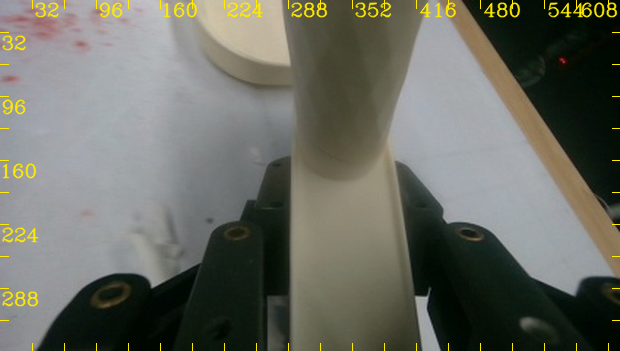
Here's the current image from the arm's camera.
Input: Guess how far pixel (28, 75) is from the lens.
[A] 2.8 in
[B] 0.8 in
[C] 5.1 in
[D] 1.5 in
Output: C
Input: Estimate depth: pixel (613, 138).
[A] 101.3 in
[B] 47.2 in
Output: B
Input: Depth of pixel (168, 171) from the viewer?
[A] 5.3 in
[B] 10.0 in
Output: A
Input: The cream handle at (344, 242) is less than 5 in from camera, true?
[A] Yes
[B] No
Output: A
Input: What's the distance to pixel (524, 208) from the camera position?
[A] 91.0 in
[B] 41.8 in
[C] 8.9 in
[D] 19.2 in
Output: C
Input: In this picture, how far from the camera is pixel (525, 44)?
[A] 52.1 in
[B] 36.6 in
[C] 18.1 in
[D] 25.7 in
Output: A
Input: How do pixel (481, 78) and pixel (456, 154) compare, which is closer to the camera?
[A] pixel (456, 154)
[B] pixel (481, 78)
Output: A
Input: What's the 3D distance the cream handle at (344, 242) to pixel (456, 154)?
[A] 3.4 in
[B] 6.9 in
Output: B
